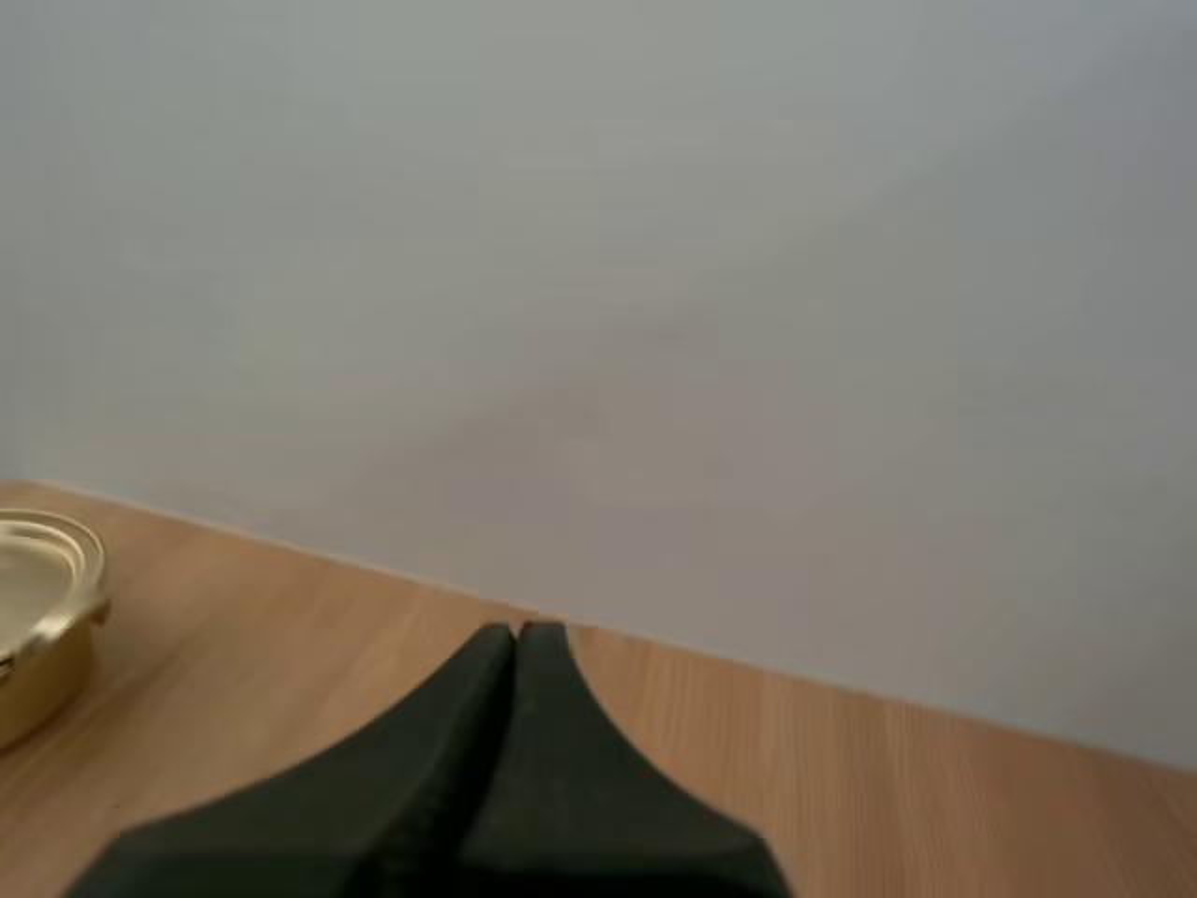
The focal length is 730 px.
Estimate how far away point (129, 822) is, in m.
0.356
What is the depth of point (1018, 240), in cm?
36.3
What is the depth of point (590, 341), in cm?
44.5
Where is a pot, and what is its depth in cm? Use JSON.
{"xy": [28, 683], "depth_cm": 37.8}
